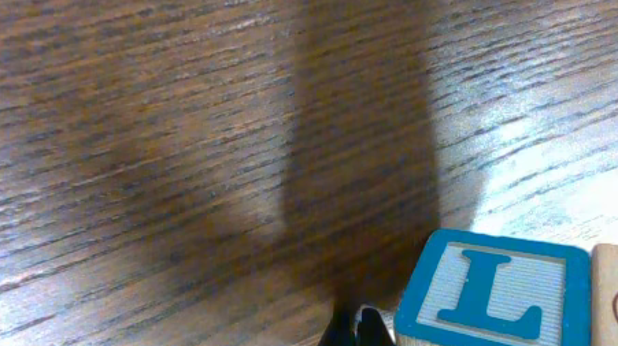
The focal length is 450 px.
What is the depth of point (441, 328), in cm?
7.7
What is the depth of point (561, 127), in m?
0.101
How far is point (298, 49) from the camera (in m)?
0.068
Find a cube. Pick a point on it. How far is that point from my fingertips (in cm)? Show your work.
Where the fingertips would meet: at (356, 333), depth ~ 9.5 cm
Cube: at (492, 319), depth ~ 7.7 cm
Ahead = object depth - fingertip depth = 7.7 - 9.5 = -1.8 cm
Right of the fingertips ~ 2.4 cm
Down from the fingertips ~ -0.9 cm
Distance = sqrt(ahead**2 + right**2 + down**2) = sqrt((-1.8)**2 + 2.4**2 + (-0.9)**2) = 3.1 cm
